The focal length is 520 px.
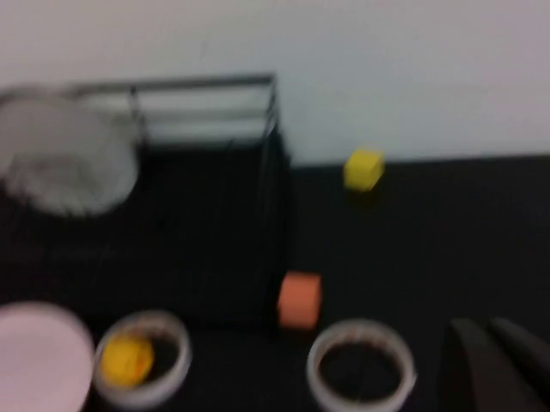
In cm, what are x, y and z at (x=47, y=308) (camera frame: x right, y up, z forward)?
(-24.3, -9.8, 56.6)

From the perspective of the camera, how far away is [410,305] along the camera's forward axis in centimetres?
54.7

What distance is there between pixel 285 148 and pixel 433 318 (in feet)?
1.033

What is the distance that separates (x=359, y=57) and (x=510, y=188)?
250 mm

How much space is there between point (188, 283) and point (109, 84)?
28.9 cm

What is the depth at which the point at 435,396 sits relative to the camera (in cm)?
47.6

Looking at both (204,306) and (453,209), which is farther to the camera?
(453,209)

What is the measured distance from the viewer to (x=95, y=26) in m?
0.615

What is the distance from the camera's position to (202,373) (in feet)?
1.678

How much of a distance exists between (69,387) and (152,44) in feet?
1.294

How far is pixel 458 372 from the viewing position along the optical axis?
0.104 metres

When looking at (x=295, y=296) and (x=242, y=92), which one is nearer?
(x=295, y=296)

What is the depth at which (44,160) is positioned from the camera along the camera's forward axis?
0.634m

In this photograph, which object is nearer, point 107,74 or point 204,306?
point 204,306

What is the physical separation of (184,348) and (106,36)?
1.240 feet

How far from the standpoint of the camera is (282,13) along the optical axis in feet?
1.935

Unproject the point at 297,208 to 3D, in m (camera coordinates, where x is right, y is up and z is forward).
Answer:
(0.031, 0.012, 0.664)

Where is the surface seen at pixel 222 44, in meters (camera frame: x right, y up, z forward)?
(-0.061, 0.206, 0.621)

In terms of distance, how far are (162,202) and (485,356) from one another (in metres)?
0.609

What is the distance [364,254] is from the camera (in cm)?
60.0

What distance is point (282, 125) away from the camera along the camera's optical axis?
2.308 feet
